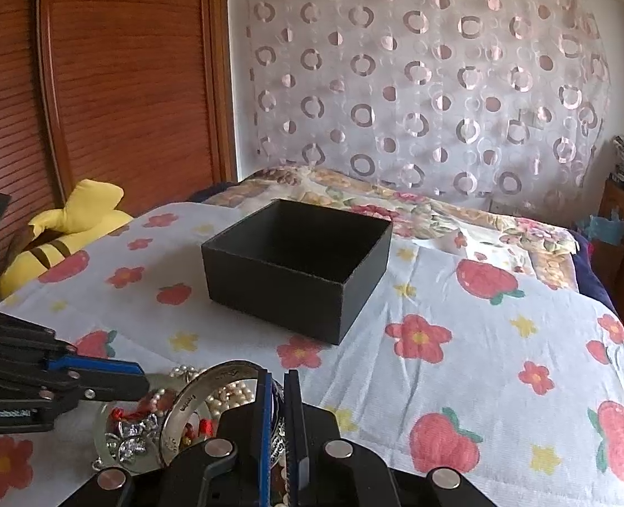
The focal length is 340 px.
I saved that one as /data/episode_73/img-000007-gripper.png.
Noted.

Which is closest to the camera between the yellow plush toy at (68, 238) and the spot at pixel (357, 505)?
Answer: The spot at pixel (357, 505).
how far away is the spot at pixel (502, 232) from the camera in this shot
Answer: 112.9 centimetres.
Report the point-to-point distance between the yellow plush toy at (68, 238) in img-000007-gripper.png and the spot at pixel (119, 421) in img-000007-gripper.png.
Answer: 61.5 centimetres.
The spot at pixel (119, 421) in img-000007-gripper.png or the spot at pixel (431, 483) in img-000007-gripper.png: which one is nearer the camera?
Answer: The spot at pixel (431, 483) in img-000007-gripper.png.
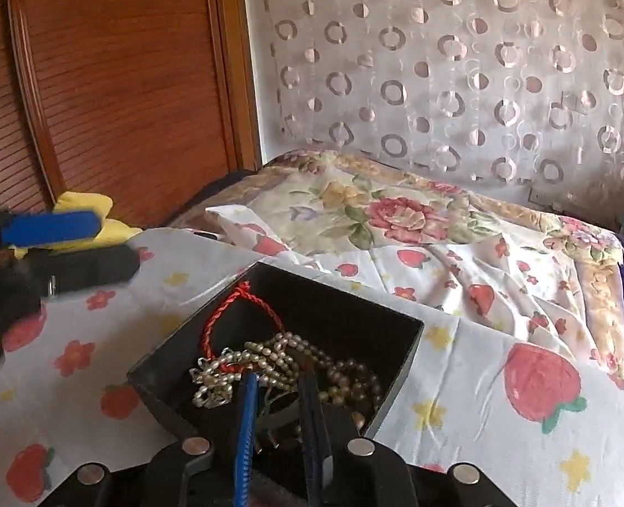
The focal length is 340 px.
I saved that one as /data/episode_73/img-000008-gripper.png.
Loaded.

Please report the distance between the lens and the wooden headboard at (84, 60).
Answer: 63.0 centimetres.
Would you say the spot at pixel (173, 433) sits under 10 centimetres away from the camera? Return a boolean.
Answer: False
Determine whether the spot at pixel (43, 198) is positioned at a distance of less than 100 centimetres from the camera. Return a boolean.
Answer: True
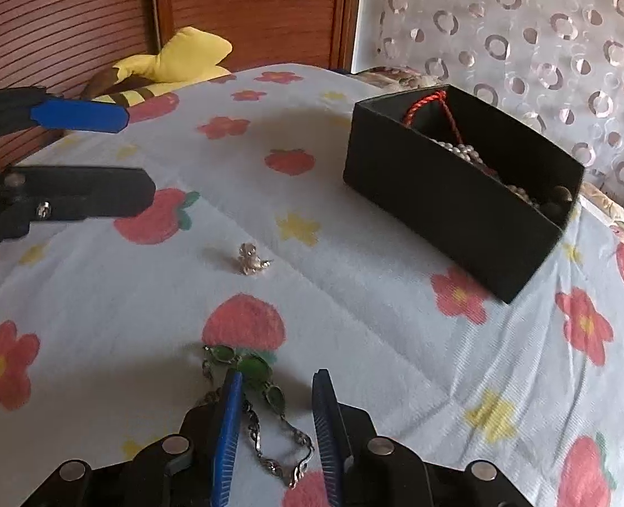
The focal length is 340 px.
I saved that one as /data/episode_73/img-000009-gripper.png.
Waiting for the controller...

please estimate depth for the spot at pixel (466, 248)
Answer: 16.9 centimetres.
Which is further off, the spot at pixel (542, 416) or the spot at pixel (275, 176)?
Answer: The spot at pixel (275, 176).
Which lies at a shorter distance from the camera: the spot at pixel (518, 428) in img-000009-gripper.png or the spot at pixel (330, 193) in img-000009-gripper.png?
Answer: The spot at pixel (518, 428) in img-000009-gripper.png.
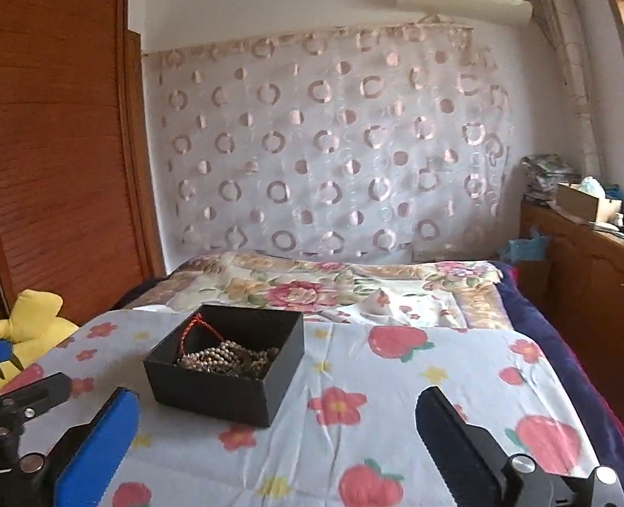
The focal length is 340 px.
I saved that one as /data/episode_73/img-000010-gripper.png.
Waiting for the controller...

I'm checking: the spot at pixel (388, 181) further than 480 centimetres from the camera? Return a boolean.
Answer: False
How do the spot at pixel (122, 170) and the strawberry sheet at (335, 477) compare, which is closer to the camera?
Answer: The strawberry sheet at (335, 477).
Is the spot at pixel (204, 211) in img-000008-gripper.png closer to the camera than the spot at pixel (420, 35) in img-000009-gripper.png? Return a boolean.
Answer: True
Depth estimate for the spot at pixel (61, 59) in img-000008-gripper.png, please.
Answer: 57.0 centimetres.
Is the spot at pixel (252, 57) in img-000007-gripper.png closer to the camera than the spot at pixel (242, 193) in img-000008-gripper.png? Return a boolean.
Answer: False
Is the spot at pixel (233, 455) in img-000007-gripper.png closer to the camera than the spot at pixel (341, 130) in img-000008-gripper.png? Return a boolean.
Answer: True
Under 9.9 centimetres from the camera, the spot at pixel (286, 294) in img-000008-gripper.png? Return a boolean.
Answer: False
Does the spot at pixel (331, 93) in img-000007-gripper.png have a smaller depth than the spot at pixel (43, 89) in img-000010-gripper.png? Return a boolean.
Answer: False
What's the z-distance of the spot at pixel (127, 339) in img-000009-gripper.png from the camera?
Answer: 13.0 centimetres.
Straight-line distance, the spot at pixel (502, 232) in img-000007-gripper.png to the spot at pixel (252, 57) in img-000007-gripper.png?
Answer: 186.0 centimetres.
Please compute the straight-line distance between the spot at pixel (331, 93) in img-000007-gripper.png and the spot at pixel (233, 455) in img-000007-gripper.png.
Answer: 217.7 centimetres.
